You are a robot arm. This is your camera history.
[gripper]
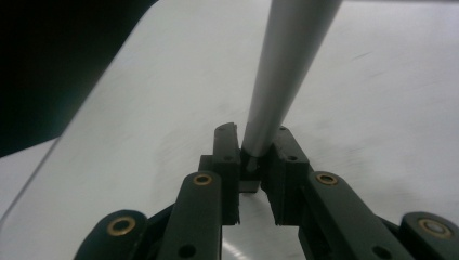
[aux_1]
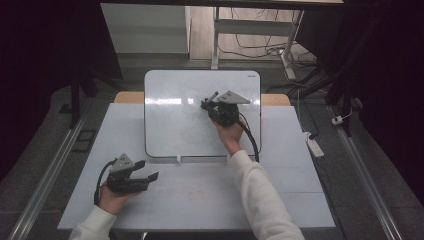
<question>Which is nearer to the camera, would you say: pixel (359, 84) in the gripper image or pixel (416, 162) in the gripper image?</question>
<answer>pixel (416, 162) in the gripper image</answer>
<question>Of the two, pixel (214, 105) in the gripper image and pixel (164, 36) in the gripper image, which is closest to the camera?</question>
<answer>pixel (214, 105) in the gripper image</answer>
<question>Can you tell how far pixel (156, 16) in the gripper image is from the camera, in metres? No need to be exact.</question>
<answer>0.23</answer>
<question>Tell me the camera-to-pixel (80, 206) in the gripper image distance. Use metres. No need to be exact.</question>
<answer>0.18</answer>
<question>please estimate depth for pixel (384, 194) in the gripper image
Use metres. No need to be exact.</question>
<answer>0.10</answer>
